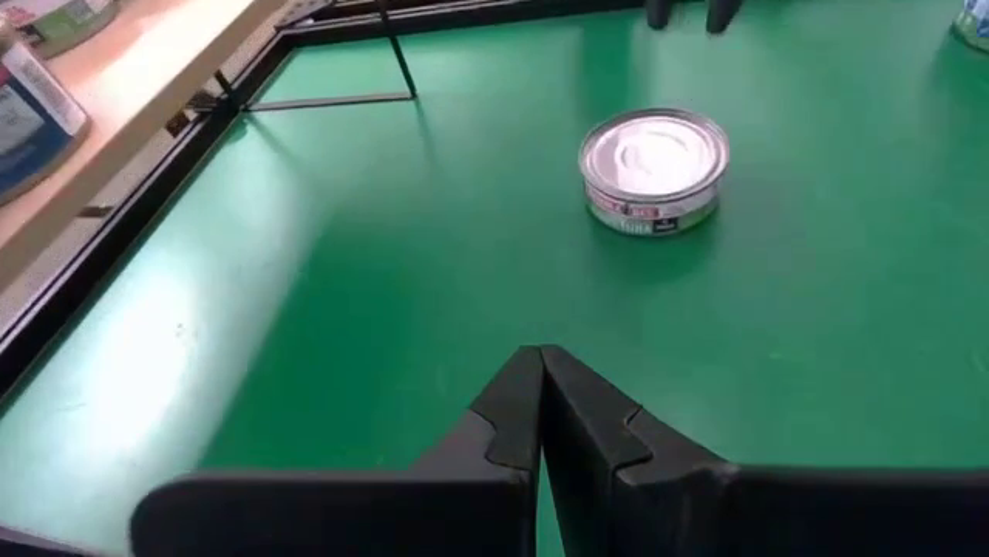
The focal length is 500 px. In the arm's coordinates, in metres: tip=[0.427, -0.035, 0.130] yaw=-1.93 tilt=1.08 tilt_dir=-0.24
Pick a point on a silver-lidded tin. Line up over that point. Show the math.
Silver-lidded tin: at (654, 153)
Where the gripper would land: (595, 538)
Error right in the image ≈ 0.063 m
Error up in the image ≈ 0.201 m
Image right, in the arm's axes = (cos(yaw), sin(yaw)) = (cos(-1.93), sin(-1.93)) = (-0.352, -0.936)
Image up, in the arm's axes = (-sin(yaw), cos(yaw)) = (0.936, -0.352)
Move = error right * image right + error up * image up = 0.063 * (-0.352, -0.936) + 0.201 * (0.936, -0.352) = (0.166, -0.130) m
Target = tip + move = (0.427, -0.035) + (0.166, -0.130) = (0.593, -0.165) m
Distance to move = sqrt(0.166^2 + (-0.130)^2) = 0.211 m
Already lined up (within 0.02 m)? 0.211 >= 0.02, so no
